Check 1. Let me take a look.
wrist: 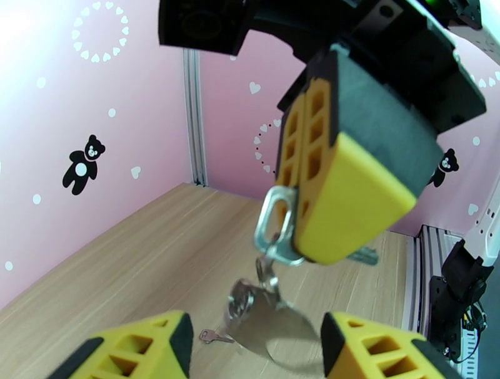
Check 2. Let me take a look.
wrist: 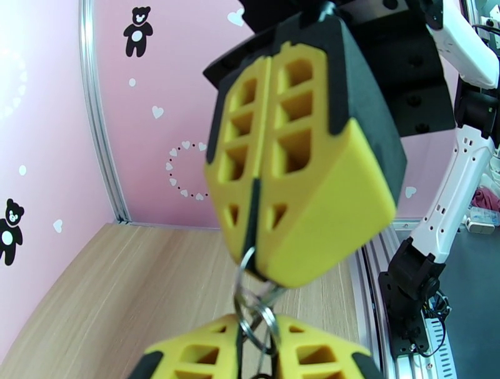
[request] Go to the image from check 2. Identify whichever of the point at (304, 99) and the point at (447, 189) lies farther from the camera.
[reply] It would be the point at (447, 189).
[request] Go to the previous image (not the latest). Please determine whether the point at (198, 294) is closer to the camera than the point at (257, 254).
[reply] yes
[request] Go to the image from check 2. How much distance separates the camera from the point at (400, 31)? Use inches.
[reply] Roughly 2.6in from the viewpoint.
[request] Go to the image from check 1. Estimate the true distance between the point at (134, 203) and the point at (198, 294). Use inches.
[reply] Approximately 15.5in.
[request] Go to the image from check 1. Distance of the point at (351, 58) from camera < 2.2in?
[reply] no
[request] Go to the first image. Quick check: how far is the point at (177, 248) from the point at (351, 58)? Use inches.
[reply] About 21.3in, straight-line.
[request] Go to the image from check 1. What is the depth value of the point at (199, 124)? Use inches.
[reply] I'd estimate 32.9in.
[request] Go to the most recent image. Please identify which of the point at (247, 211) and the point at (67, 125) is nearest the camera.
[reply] Looks like the point at (247, 211).
